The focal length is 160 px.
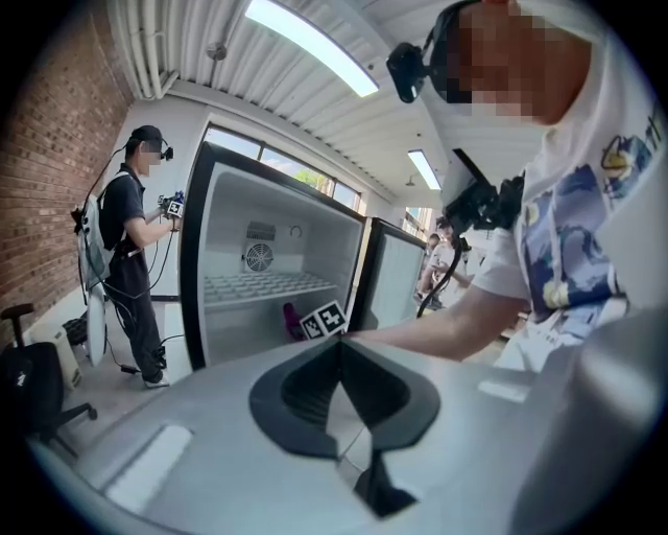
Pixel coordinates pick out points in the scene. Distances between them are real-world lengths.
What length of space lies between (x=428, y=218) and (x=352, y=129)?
127.57 inches

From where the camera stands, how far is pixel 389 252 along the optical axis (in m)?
0.433

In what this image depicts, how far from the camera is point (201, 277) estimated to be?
155 mm

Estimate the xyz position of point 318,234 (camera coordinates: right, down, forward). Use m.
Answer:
(-0.056, -0.086, 0.484)

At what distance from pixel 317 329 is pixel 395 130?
2.492 metres

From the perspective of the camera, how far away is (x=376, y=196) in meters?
3.743

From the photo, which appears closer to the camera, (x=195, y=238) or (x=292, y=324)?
(x=195, y=238)

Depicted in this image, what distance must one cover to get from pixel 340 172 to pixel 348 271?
10.228ft

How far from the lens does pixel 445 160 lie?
5.548ft

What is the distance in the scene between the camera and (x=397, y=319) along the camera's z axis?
24.18 inches

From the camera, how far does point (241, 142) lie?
5.952 ft

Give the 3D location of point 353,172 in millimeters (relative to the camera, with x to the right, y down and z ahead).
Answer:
(341, -1856, 3006)

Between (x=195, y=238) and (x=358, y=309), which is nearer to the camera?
(x=195, y=238)

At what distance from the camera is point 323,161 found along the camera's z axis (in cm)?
259.7

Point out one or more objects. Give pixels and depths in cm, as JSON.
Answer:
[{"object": "fridge", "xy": [262, 283], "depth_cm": 34.2}]

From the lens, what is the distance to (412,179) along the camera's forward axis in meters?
2.945

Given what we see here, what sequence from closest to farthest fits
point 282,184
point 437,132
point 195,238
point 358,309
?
1. point 195,238
2. point 282,184
3. point 358,309
4. point 437,132

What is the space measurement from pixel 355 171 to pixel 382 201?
1.230 metres
